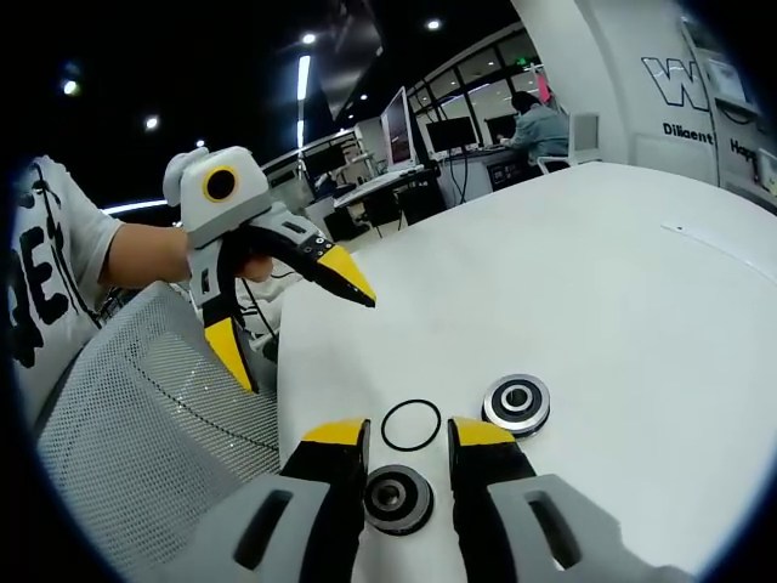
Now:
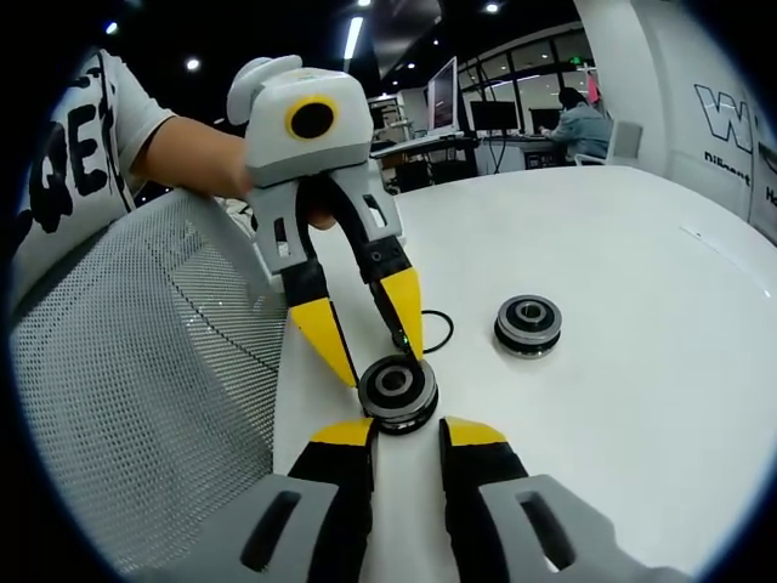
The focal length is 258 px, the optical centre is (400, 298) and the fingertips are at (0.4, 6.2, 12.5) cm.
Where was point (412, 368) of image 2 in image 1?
[404, 482]
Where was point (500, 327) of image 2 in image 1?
[487, 415]
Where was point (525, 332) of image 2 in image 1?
[512, 422]
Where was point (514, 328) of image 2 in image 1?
[500, 419]
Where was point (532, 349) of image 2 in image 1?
[522, 434]
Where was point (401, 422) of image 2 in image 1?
[403, 530]
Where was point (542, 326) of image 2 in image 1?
[530, 412]
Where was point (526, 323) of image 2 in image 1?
[513, 413]
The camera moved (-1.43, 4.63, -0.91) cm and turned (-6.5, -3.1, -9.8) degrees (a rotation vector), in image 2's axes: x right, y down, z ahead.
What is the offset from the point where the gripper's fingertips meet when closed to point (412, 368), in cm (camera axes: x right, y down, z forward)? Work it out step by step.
Same point in image 1: (404, 482)
Lens distortion: too large to triangulate
Depth by eye ≈ 13.3 cm
Right of the camera = (x - centre x) · depth / focal length = (412 - 400) · 13.3 / 258 = 0.6 cm
Down from the camera = (y - centre y) · depth / focal length = (368 - 298) · 13.3 / 258 = 3.6 cm
Offset = (right, down, depth) - fingertips = (0.6, 3.6, 13.3) - (0.4, 6.2, 12.5) = (0.2, -2.6, 0.8) cm
Is that point where the fingertips would close? no
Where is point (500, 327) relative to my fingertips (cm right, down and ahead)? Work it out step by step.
Same point in image 1: (487, 415)
Lens distortion: too large to triangulate
Depth by eye ≈ 14.9 cm
Right of the camera ≈ 6.1 cm
Down from the camera ≈ 1.8 cm
Offset = (right, down, depth) - fingertips = (6.1, 1.8, 14.9) - (0.4, 6.2, 12.5) = (5.7, -4.4, 2.4) cm
Is that point where the fingertips would close? no
